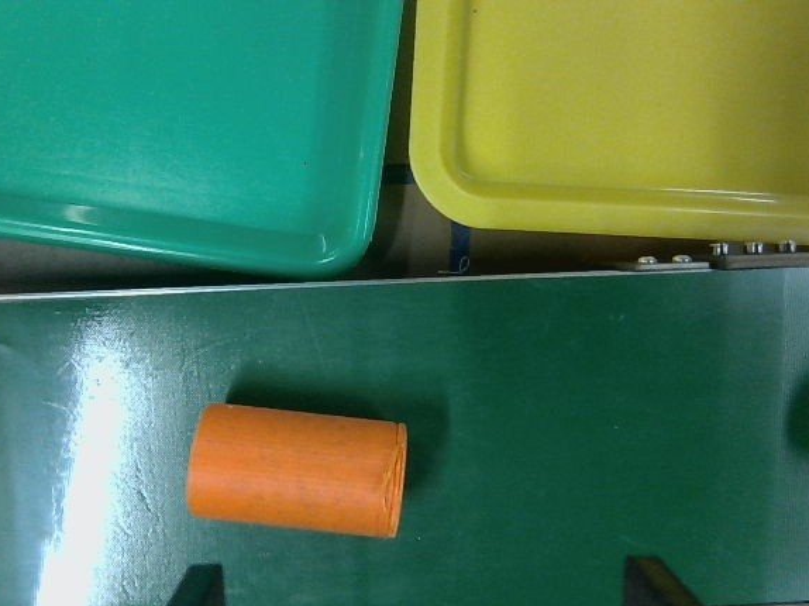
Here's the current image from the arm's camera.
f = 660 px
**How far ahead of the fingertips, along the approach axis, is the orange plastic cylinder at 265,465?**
approx. 0.091 meters

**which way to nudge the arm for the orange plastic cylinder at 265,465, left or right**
left

